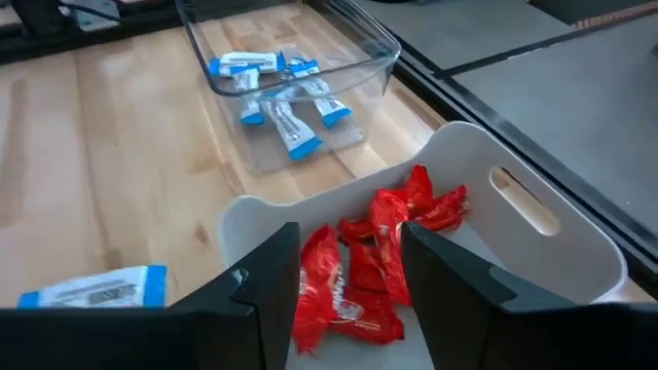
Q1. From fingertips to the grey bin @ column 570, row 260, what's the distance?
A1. approximately 16.5 centimetres

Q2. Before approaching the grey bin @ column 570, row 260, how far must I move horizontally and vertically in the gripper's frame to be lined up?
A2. right 13.5 centimetres, down 5.8 centimetres

